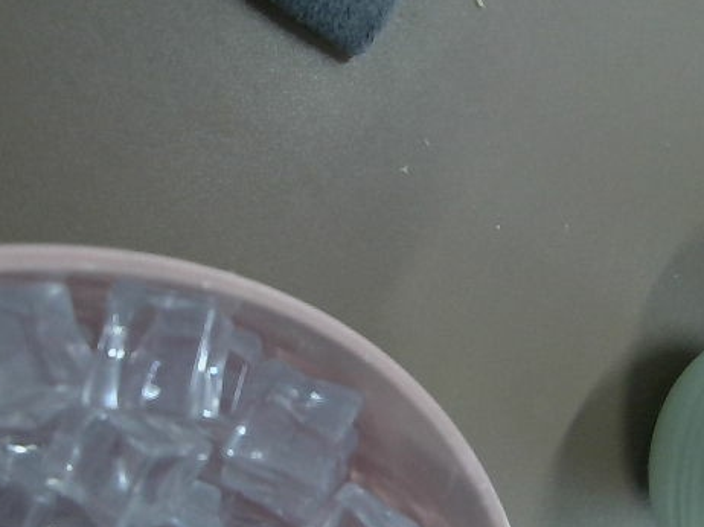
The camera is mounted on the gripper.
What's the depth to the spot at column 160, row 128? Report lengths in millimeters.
Its depth is about 205 millimeters.
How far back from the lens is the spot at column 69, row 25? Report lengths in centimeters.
About 19.1 centimeters from the camera.
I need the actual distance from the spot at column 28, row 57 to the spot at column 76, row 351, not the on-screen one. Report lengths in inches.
Just about 3.9 inches.
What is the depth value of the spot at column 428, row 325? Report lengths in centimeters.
Approximately 25.6 centimeters.
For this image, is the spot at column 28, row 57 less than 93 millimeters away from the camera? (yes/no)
no
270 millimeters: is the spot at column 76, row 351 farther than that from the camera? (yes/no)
no
